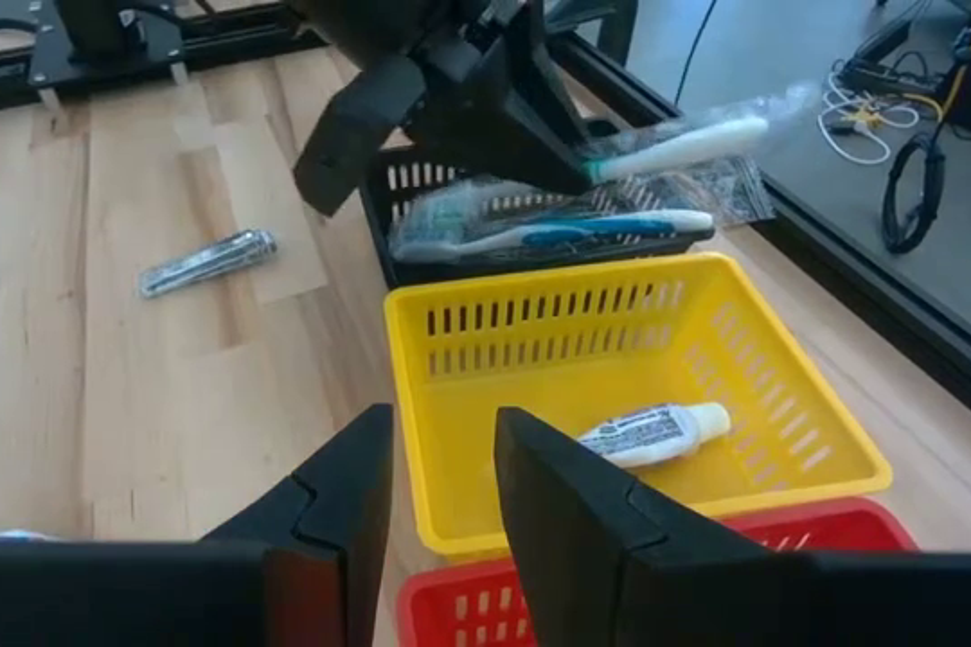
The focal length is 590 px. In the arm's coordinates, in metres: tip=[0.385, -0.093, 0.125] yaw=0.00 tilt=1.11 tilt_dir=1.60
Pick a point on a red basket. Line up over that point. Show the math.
Red basket: pixel (463, 610)
Going straight down, the gripper lands at: (452, 580)
Gap right in the image: about 0.003 m
Gap up in the image: about -0.003 m
Image right, in the arm's axes = (cos(yaw), sin(yaw)) = (cos(0.00), sin(0.00)) = (1.000, 0.000)
Image up, in the arm's axes = (-sin(yaw), cos(yaw)) = (0.000, 1.000)
Move = gap right * image right + gap up * image up = 0.003 * (1.000, 0.000) + (-0.003) * (0.000, 1.000) = (0.003, -0.003) m
Goal = tip + move = (0.385, -0.093) + (0.003, -0.003) = (0.388, -0.096) m
Distance to move = sqrt(0.003^2 + (-0.003)^2) = 0.004 m
Lined up before moving (within 0.02 m)? 0.004 < 0.02, so yes
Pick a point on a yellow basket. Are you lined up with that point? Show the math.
Yellow basket: pixel (590, 342)
Going straight down, the gripper lands at: (452, 580)
Gap right in the image: about 0.072 m
Gap up in the image: about 0.121 m
Image right, in the arm's axes = (cos(yaw), sin(yaw)) = (cos(0.00), sin(0.00)) = (1.000, 0.000)
Image up, in the arm's axes = (-sin(yaw), cos(yaw)) = (0.000, 1.000)
Move = gap right * image right + gap up * image up = 0.072 * (1.000, 0.000) + 0.121 * (0.000, 1.000) = (0.072, 0.121) m
Goal = tip + move = (0.385, -0.093) + (0.072, 0.121) = (0.457, 0.028) m
Distance to move = sqrt(0.072^2 + 0.121^2) = 0.141 m
Lined up (within 0.02 m)? 0.141 >= 0.02, so no
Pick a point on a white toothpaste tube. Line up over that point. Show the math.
White toothpaste tube: pixel (653, 434)
Going straight down, the gripper lands at: (452, 580)
Gap right in the image: about 0.084 m
Gap up in the image: about 0.066 m
Image right, in the arm's axes = (cos(yaw), sin(yaw)) = (cos(0.00), sin(0.00)) = (1.000, 0.000)
Image up, in the arm's axes = (-sin(yaw), cos(yaw)) = (0.000, 1.000)
Move = gap right * image right + gap up * image up = 0.084 * (1.000, 0.000) + 0.066 * (0.000, 1.000) = (0.084, 0.066) m
Goal = tip + move = (0.385, -0.093) + (0.084, 0.066) = (0.469, -0.027) m
Distance to move = sqrt(0.084^2 + 0.066^2) = 0.107 m
Lined up before moving (within 0.02 m)? 0.107 >= 0.02, so no
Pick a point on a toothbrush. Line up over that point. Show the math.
Toothbrush: pixel (669, 221)
Going straight down, the gripper lands at: (452, 580)
Gap right in the image: about 0.109 m
Gap up in the image: about 0.157 m
Image right, in the arm's axes = (cos(yaw), sin(yaw)) = (cos(0.00), sin(0.00)) = (1.000, 0.000)
Image up, in the arm's axes = (-sin(yaw), cos(yaw)) = (0.000, 1.000)
Move = gap right * image right + gap up * image up = 0.109 * (1.000, 0.000) + 0.157 * (0.000, 1.000) = (0.109, 0.157) m
Goal = tip + move = (0.385, -0.093) + (0.109, 0.157) = (0.494, 0.064) m
Distance to move = sqrt(0.109^2 + 0.157^2) = 0.191 m
Lined up before moving (within 0.02 m)? 0.191 >= 0.02, so no
